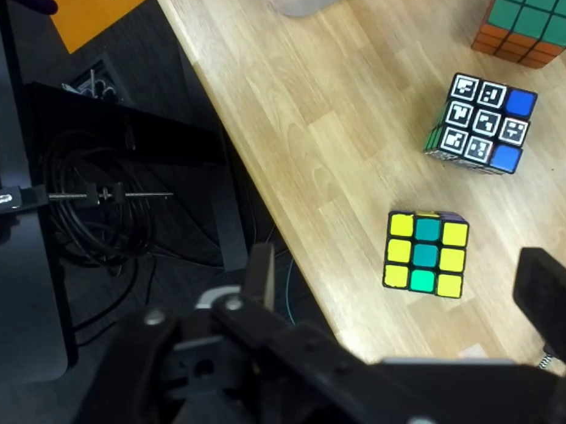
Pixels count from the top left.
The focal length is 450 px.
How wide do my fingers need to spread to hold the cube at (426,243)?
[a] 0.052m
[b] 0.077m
a
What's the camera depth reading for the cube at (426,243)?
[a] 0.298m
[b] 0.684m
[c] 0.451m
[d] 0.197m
a
